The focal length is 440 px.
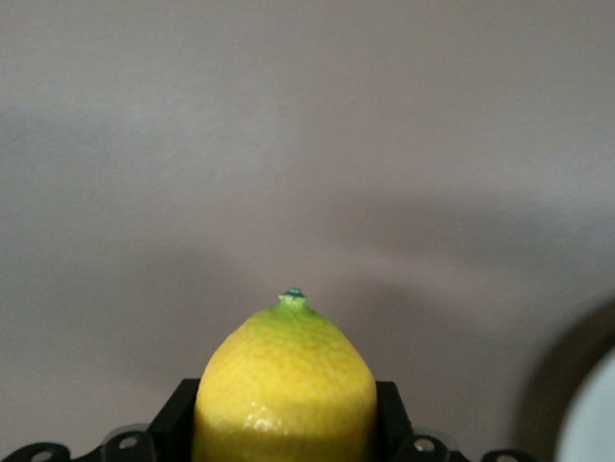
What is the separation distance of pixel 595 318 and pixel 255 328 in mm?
204

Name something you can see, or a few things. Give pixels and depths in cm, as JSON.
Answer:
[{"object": "lemon", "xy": [286, 406], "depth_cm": 11.6}]

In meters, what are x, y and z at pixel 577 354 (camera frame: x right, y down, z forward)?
(0.153, 0.070, 0.241)

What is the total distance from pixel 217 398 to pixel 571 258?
205mm

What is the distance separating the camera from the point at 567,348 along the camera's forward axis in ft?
0.790

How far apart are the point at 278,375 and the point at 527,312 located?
0.177 metres

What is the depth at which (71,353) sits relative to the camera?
10.08 inches

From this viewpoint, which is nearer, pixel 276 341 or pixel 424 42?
pixel 276 341

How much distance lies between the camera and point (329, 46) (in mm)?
228

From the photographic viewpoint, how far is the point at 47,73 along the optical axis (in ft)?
0.778

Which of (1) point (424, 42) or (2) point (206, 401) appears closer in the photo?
(2) point (206, 401)

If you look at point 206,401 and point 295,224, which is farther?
point 295,224

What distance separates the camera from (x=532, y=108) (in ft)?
0.742

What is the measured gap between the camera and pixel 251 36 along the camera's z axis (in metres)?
0.229

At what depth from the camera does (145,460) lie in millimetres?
102

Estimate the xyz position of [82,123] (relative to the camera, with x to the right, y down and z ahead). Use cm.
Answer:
(-12.2, -5.8, 23.9)

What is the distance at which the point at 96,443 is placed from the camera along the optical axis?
26.3 cm

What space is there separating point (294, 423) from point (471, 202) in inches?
6.49
